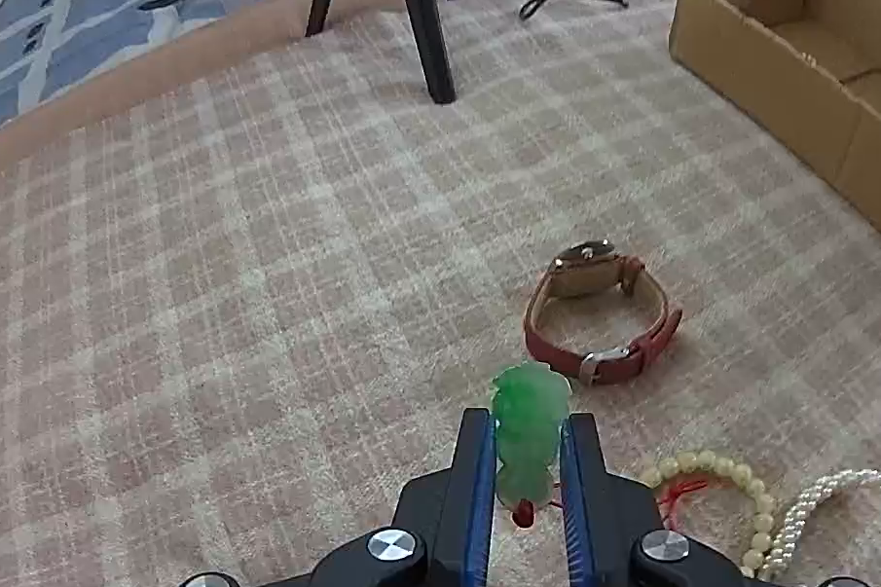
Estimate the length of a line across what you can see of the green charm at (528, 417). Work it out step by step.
Actual size: about 3.0 cm
Edge pixels: (521, 502), (533, 362)
Size in the image = sqrt((533 - 521)^2 + (502 - 362)^2) = 141 px
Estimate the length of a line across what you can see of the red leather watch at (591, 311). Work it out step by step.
Actual size: about 5.8 cm
Edge pixels: (539, 280), (660, 352)
Size in the image = sqrt((660 - 539)^2 + (352 - 280)^2) = 141 px
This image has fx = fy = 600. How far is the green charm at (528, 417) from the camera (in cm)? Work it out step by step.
Depth = focal length * actual size / size in the image = 600 * 3.0 / 141 = 12.8 cm
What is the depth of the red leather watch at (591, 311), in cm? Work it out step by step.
Depth = focal length * actual size / size in the image = 600 * 5.8 / 141 = 24.7 cm
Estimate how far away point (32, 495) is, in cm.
18.7
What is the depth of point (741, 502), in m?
0.207
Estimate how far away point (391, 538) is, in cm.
8.1
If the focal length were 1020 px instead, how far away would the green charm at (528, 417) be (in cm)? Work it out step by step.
Depth = focal length * actual size / size in the image = 1020 * 3.0 / 141 = 21.7 cm
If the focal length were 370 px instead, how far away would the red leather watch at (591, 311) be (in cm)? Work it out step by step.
Depth = focal length * actual size / size in the image = 370 * 5.8 / 141 = 15.2 cm
